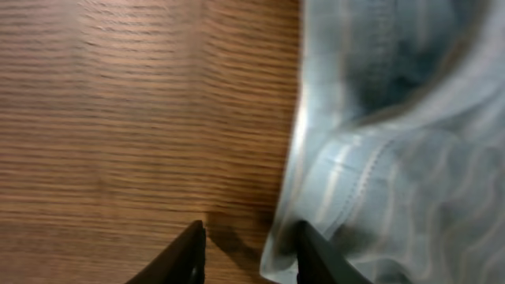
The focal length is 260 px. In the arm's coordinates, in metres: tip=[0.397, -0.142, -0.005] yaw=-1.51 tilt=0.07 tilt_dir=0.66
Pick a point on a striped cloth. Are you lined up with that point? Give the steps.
Striped cloth: at (393, 184)
Spot straight below the gripper: (251, 223)
Offset right in the image ≈ 0.048 m
Offset up in the image ≈ 0.021 m
Image right, in the arm's axes = (cos(yaw), sin(yaw)) = (cos(-1.51), sin(-1.51)) = (0.061, -0.998)
Image up, in the arm's axes = (-sin(yaw), cos(yaw)) = (0.998, 0.061)
Move = offset right * image right + offset up * image up = 0.048 * (0.061, -0.998) + 0.021 * (0.998, 0.061) = (0.024, -0.047) m
Goal = tip + move = (0.397, -0.142) + (0.024, -0.047) = (0.421, -0.189) m
Distance to move = sqrt(0.024^2 + (-0.047)^2) = 0.053 m
Lined up (within 0.02 m)? 0.053 >= 0.02, so no
